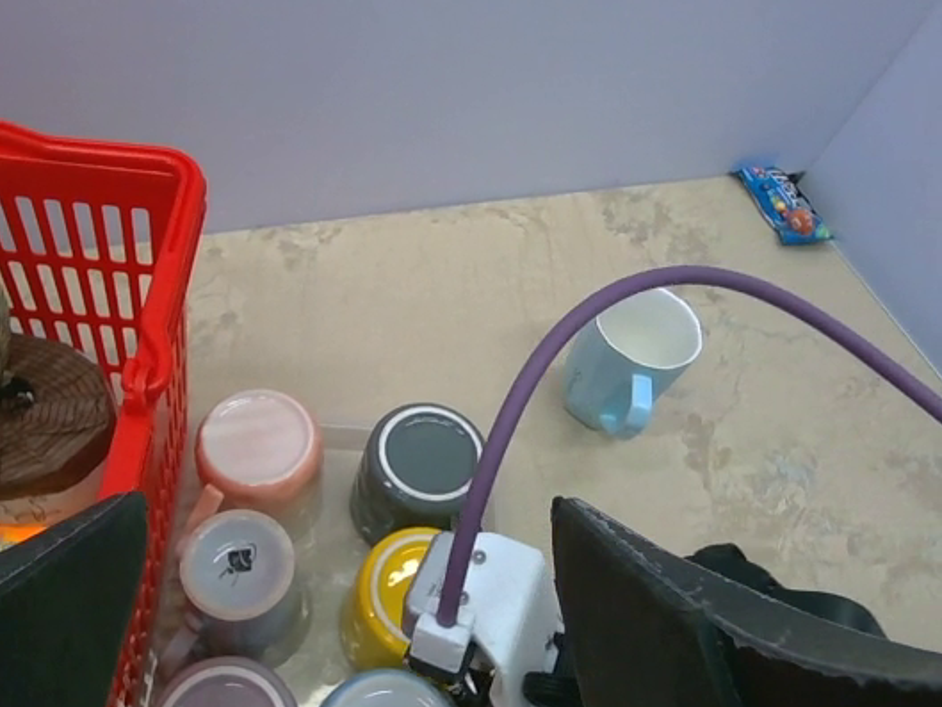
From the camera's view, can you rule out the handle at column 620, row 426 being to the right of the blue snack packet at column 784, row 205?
yes

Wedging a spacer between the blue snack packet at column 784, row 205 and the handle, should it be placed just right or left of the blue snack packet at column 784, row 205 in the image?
left

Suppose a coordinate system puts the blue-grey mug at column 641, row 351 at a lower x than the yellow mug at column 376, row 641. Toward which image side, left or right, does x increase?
left

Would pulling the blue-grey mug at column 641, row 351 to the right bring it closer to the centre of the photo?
no

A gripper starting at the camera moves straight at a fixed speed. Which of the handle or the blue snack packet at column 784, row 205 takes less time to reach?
the handle

